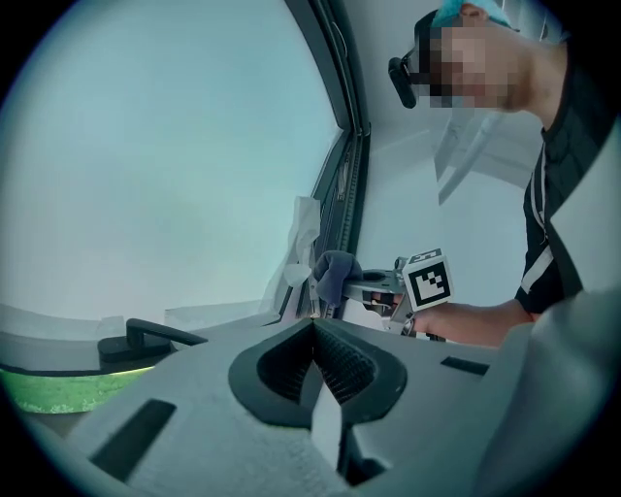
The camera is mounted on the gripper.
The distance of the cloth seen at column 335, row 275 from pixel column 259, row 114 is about 0.359 m.
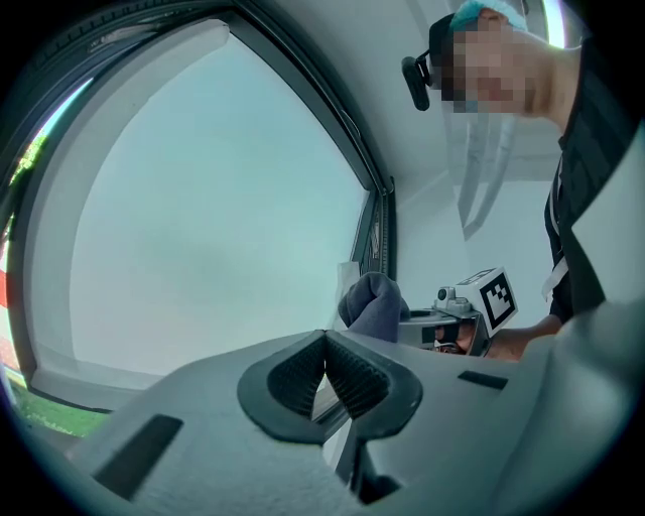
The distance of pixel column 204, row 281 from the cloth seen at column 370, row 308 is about 0.284 m.
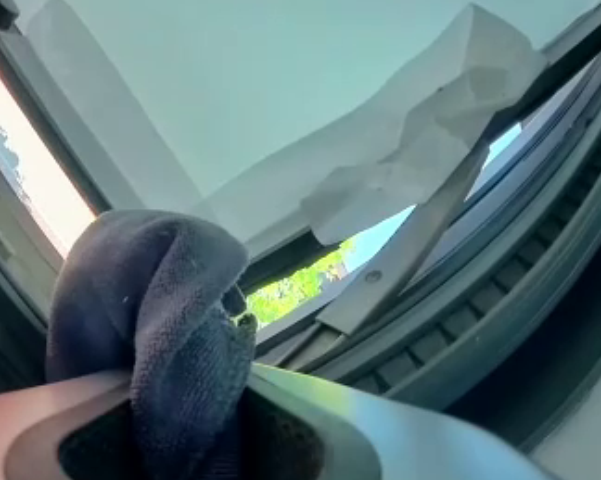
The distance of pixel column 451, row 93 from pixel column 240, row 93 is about 0.171 m.
